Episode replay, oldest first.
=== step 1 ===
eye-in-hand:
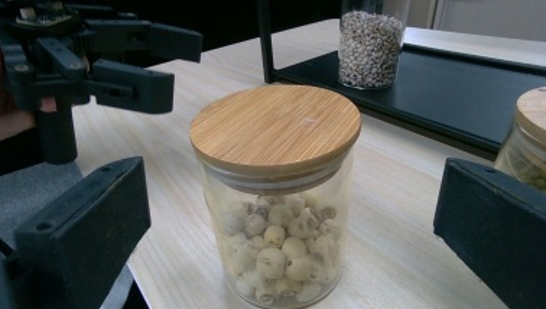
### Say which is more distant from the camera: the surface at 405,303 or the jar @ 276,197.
surface at 405,303

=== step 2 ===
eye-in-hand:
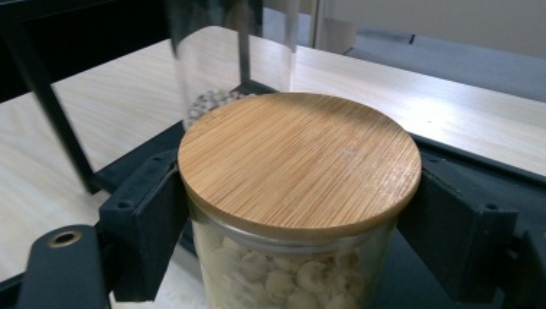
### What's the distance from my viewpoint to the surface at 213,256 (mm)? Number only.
76

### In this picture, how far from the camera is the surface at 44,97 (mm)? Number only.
195

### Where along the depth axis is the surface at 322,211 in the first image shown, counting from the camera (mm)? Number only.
124

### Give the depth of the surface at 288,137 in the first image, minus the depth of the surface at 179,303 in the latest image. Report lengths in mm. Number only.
-64

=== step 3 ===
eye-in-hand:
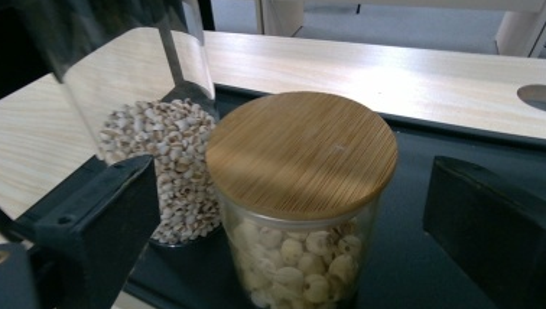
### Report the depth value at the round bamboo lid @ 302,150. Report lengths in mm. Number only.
125

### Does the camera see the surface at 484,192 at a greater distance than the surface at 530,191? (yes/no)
no

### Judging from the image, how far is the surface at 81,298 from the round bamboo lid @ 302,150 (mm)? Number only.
86

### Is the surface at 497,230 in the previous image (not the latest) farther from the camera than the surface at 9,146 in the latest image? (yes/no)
no

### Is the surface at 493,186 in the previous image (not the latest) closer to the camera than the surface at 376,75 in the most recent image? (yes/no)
yes

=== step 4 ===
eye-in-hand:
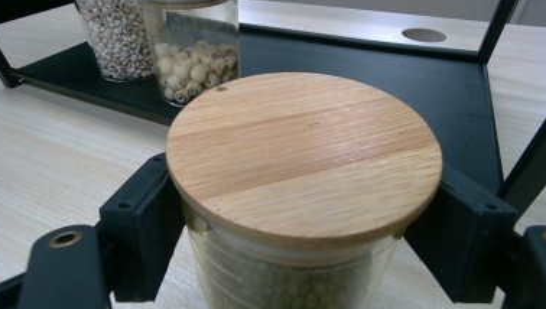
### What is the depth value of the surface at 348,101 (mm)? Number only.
82

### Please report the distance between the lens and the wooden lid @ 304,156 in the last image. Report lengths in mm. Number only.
66

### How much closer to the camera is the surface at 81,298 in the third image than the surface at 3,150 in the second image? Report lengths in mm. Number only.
222

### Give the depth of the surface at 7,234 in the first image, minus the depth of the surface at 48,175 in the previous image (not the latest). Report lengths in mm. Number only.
855

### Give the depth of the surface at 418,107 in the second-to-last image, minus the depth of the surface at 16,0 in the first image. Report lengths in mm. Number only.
104

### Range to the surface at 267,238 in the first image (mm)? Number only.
125

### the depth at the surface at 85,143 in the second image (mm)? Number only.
286

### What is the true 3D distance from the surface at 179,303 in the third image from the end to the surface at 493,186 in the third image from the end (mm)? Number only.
244

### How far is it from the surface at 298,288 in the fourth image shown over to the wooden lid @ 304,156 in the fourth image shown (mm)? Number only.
26

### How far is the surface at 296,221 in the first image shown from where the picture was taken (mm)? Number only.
121

